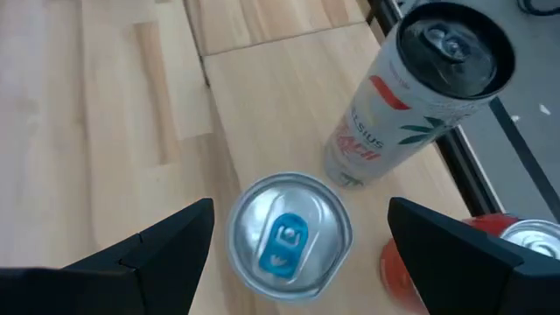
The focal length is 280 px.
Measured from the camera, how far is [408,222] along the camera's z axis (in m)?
0.093

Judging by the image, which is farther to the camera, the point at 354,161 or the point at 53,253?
the point at 53,253

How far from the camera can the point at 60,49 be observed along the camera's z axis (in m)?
0.346

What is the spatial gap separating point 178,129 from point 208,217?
245 mm

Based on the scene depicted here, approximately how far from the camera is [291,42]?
315 mm

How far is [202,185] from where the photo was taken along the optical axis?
0.301m

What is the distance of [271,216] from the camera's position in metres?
0.121

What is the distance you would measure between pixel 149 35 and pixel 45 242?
264 mm

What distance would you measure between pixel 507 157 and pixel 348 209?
145.1cm

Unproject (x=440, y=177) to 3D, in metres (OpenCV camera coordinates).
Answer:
(0.157, 0.017, 0.272)

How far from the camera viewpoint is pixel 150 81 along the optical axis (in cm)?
34.0

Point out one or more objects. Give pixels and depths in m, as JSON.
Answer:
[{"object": "blue-tabbed can", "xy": [289, 238], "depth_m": 0.116}]

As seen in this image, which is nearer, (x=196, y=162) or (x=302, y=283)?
(x=302, y=283)

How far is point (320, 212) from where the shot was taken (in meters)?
0.122

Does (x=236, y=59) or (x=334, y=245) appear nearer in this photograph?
(x=334, y=245)

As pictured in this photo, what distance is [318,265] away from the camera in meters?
0.114

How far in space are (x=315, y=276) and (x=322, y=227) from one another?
2.0cm

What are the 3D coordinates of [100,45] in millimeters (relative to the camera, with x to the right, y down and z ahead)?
(-224, -143, 352)
